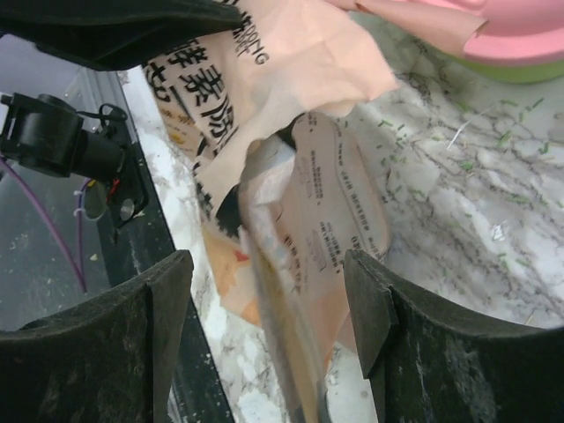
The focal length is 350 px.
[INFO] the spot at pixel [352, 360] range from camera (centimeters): 27.1
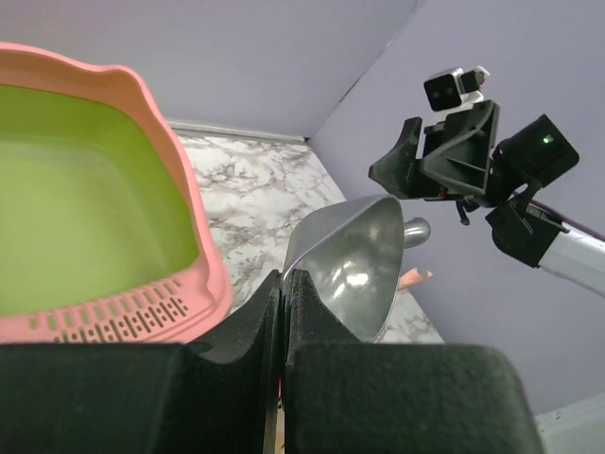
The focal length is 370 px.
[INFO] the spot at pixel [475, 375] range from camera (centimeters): 3.1
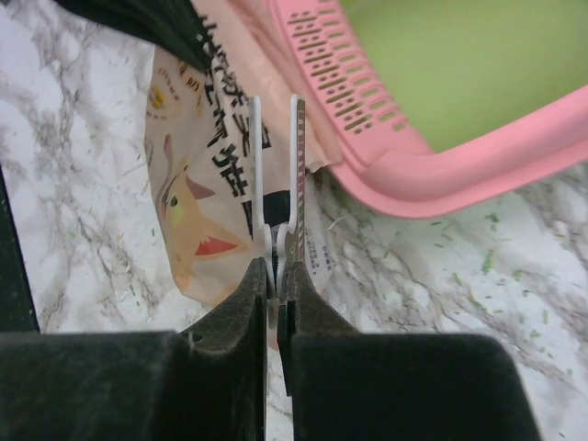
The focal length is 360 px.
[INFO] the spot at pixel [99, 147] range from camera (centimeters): 38.6
